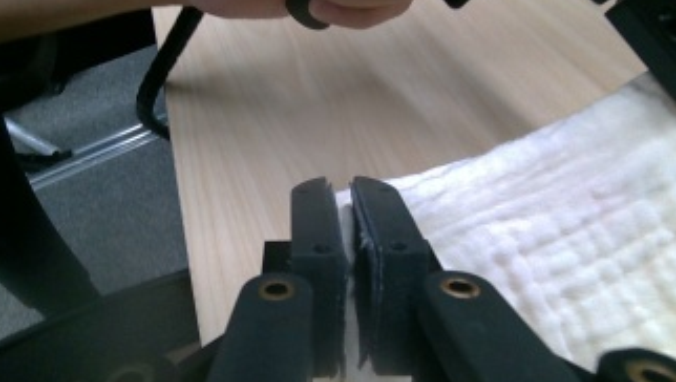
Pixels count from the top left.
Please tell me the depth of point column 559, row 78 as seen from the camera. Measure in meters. 0.213
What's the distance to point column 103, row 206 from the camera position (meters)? 1.135
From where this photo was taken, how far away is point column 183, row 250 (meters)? 1.013
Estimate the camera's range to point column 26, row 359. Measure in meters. 0.344
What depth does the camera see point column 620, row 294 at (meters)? 0.116
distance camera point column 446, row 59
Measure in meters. 0.233
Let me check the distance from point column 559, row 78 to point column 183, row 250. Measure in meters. 0.937
